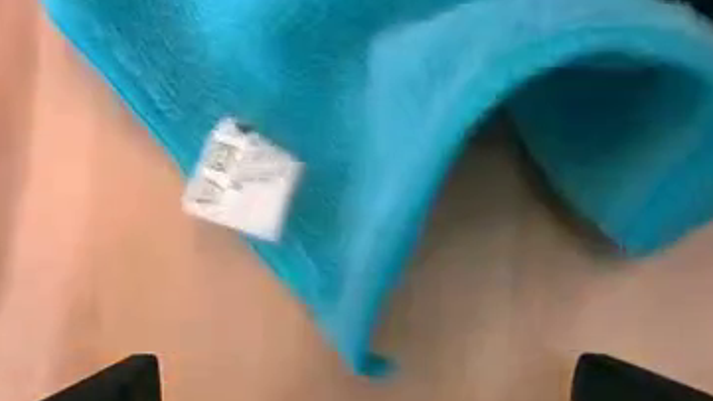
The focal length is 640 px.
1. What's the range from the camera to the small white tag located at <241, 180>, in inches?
5.1
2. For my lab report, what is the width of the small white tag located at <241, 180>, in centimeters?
2.1
